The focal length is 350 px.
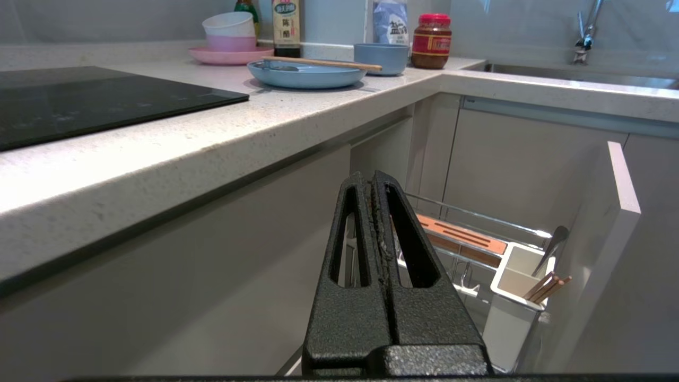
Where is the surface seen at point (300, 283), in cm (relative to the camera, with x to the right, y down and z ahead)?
(-5.9, 13.4, 53.4)

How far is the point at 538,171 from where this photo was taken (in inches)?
29.20

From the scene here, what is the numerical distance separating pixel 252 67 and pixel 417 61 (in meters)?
0.45

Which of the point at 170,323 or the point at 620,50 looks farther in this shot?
the point at 620,50

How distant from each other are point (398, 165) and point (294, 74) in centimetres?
41.7

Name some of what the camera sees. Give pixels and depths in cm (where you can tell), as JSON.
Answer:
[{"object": "blue-grey bowl", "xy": [381, 59]}, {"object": "light blue oval plate", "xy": [307, 77], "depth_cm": 49.7}, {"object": "pull-out dish rack", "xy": [477, 217]}, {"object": "wooden chopsticks", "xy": [323, 63]}]

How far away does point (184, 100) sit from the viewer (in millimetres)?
396

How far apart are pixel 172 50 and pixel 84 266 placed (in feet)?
2.40

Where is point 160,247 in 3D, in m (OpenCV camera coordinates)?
(-0.158, 0.045, 0.305)

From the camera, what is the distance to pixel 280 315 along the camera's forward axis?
1.677ft

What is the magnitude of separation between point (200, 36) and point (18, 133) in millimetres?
715

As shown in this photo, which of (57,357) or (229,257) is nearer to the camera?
(57,357)

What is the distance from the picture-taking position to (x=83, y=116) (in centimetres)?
32.7

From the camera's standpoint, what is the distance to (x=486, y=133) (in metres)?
0.77

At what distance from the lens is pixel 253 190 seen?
38.6cm

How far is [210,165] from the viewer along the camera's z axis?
297 millimetres

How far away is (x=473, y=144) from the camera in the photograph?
2.604 ft

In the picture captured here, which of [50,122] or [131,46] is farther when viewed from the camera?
[131,46]
